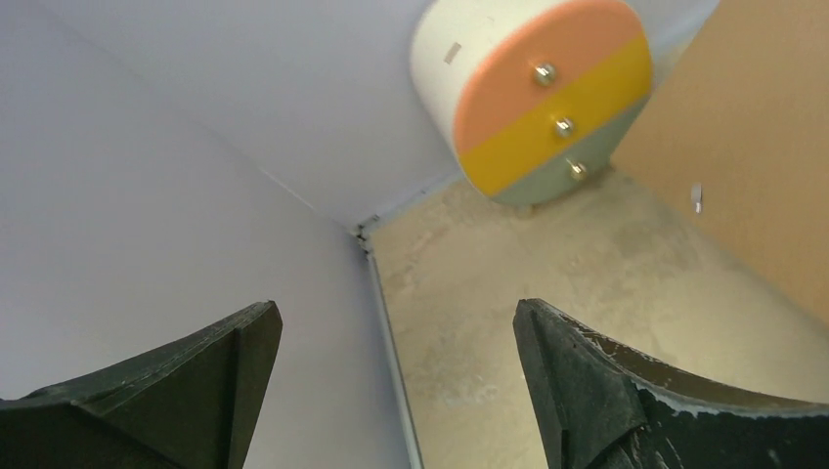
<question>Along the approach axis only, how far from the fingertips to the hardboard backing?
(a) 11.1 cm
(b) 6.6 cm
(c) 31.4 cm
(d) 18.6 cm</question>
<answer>(d)</answer>
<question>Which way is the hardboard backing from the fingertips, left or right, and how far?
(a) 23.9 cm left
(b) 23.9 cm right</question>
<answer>(b)</answer>
